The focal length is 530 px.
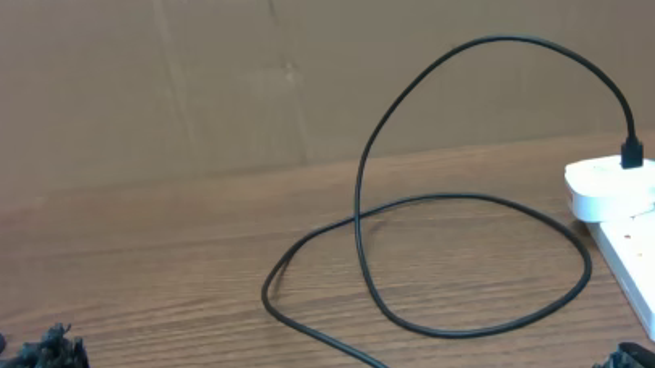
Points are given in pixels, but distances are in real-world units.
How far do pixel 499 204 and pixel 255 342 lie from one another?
10.02 inches

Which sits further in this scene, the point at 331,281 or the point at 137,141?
the point at 137,141

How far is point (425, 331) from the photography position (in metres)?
0.36

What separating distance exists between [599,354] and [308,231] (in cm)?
27.9

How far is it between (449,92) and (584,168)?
22.2cm

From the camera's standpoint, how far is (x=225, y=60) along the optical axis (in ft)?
2.07

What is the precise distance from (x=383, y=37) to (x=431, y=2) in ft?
0.21

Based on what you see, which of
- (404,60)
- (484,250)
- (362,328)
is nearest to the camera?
(362,328)

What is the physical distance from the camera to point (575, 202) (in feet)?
1.29

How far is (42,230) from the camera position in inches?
25.66

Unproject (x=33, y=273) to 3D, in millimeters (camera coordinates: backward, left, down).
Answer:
(-554, 302, 92)

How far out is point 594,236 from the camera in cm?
39.8

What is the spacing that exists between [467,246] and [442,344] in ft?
0.38

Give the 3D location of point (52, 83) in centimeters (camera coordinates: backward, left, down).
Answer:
(-68.7, 35.3, -13.0)

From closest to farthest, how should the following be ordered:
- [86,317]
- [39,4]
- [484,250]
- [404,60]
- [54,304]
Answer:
[484,250]
[86,317]
[54,304]
[404,60]
[39,4]

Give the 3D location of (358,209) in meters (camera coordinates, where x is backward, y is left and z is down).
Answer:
(-0.532, -0.033, 0.025)

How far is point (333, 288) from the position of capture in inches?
16.74

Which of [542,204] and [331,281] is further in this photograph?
[542,204]

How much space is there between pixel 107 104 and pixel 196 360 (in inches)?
16.69

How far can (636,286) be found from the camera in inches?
12.79

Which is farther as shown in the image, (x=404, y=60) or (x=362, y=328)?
(x=404, y=60)

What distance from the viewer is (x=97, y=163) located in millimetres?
727

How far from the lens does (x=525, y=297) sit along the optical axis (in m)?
0.37
